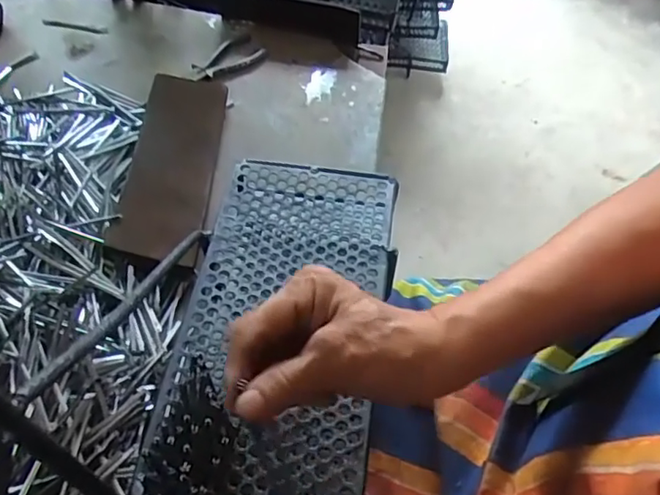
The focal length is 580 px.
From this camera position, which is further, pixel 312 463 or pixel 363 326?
pixel 312 463

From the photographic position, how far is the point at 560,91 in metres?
1.546

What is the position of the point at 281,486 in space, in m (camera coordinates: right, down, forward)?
(-0.031, 0.150, 0.365)

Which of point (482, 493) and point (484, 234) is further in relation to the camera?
point (484, 234)

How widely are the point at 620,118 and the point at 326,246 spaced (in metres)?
1.342

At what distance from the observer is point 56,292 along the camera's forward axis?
496 mm

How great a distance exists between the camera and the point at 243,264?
0.466 m

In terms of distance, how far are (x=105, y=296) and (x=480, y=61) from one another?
1.349m

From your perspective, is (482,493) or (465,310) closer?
(465,310)

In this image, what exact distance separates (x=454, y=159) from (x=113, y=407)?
1.092 meters

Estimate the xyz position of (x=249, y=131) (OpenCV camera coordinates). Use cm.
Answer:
(-9.5, -13.6, 68.1)

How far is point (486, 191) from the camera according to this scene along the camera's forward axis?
1327 mm

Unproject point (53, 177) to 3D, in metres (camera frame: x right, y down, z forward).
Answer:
(-0.277, -0.070, 0.581)

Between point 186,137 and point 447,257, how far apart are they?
29.87 inches

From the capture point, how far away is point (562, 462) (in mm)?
338

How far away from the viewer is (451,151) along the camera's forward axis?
1.395 metres

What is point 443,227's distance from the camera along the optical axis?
50.55 inches

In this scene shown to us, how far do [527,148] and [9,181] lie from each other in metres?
1.179

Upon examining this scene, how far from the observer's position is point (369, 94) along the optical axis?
707mm

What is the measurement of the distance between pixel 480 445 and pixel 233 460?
195mm

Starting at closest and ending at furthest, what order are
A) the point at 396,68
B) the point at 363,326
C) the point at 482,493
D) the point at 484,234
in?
the point at 363,326 < the point at 482,493 < the point at 484,234 < the point at 396,68

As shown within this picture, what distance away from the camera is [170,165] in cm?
60.3

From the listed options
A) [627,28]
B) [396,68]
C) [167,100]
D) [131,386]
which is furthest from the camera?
[627,28]
